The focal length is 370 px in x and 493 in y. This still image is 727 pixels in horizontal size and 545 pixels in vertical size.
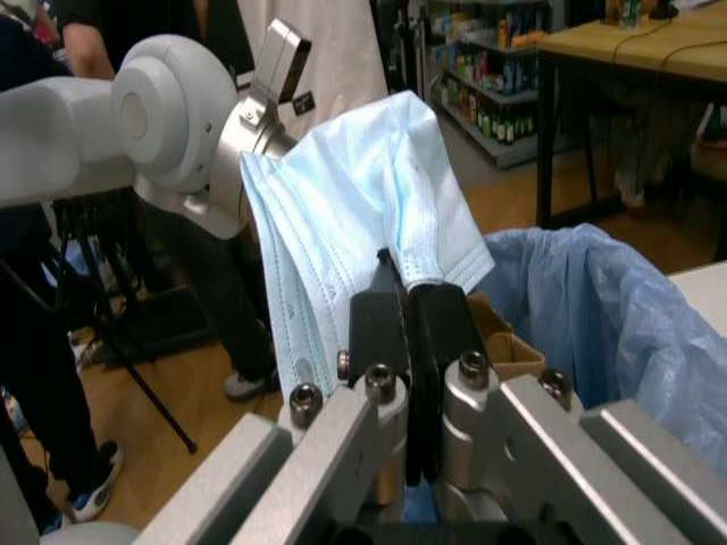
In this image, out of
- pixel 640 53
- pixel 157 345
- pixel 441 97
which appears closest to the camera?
pixel 640 53

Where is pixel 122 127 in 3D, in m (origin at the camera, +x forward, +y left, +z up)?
(0.291, 0.190, 0.088)

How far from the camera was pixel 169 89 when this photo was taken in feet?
0.92

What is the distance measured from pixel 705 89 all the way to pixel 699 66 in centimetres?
4.7

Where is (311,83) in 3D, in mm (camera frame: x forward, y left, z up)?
(808, 107, 315)

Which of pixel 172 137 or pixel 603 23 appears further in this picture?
pixel 603 23

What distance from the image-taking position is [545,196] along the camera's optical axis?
70.78 inches

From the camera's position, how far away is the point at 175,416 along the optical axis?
1583 mm

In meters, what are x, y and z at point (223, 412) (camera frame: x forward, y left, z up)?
(1.530, 0.572, -0.432)

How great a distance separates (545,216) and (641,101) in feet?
1.80

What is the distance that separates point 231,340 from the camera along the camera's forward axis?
1406 millimetres

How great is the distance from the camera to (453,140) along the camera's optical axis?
10.837ft

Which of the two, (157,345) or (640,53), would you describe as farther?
(157,345)

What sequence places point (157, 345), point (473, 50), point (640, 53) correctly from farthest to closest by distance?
point (473, 50), point (157, 345), point (640, 53)

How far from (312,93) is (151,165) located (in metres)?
0.57

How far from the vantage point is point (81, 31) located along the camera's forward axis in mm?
861

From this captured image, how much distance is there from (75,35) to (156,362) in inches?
52.40

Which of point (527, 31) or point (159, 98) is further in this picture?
point (527, 31)

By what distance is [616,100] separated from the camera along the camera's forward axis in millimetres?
1767

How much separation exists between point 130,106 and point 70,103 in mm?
42

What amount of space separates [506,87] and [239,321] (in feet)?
7.04

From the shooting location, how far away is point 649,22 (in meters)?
1.34

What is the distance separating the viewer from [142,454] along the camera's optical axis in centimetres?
147.1
